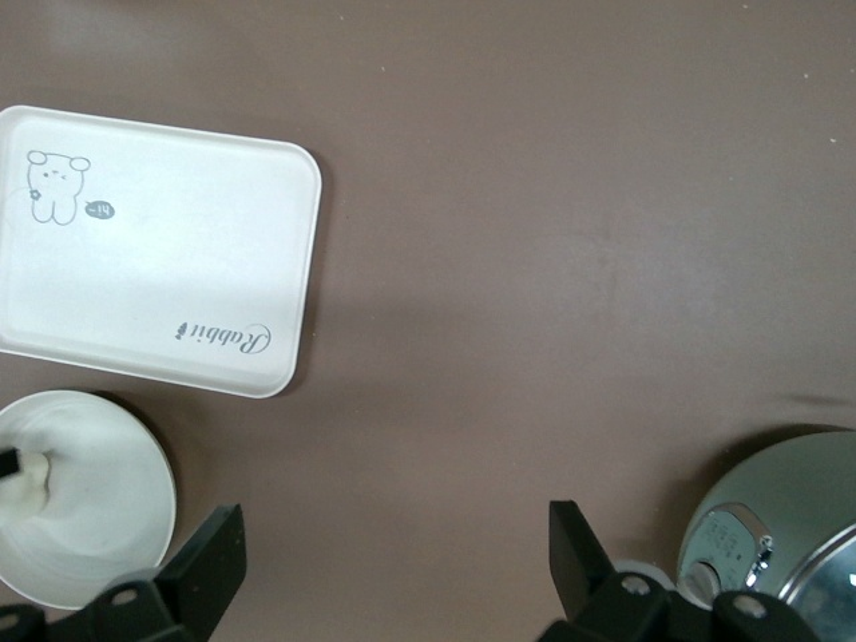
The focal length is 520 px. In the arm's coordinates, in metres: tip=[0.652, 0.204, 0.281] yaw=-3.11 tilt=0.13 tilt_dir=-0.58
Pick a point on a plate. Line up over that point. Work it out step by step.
Plate: pixel (104, 524)
Spot straight below the gripper: (450, 378)
Error right in the picture ≈ -0.322 m
Error up in the picture ≈ -0.135 m
Picture right, in the arm's axes = (cos(yaw), sin(yaw)) = (cos(-3.11), sin(-3.11)) = (-1.000, -0.032)
Picture up, in the arm's axes = (-sin(yaw), cos(yaw)) = (0.032, -1.000)
Move = error right × picture right + error up × picture up = -0.322 × (-1.000, -0.032) + (-0.135) × (0.032, -1.000) = (0.318, 0.145) m
Goal = tip + move = (0.652, 0.204) + (0.318, 0.145) = (0.970, 0.349) m
Length of the move = √(0.318² + 0.145²) = 0.349 m
Lined up to begin with (within 0.02 m)? 0.349 ≥ 0.02, so no
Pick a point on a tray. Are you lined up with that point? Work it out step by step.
Tray: pixel (155, 241)
Spot straight below the gripper: (450, 378)
Error right in the picture ≈ -0.260 m
Error up in the picture ≈ 0.124 m
Picture right, in the arm's axes = (cos(yaw), sin(yaw)) = (cos(-3.11), sin(-3.11)) = (-1.000, -0.032)
Picture up, in the arm's axes = (-sin(yaw), cos(yaw)) = (0.032, -1.000)
Move = error right × picture right + error up × picture up = -0.260 × (-1.000, -0.032) + 0.124 × (0.032, -1.000) = (0.264, -0.116) m
Goal = tip + move = (0.652, 0.204) + (0.264, -0.116) = (0.916, 0.088) m
Length of the move = √(0.264² + (-0.116)²) = 0.288 m
Lined up (within 0.02 m)? 0.288 ≥ 0.02, so no
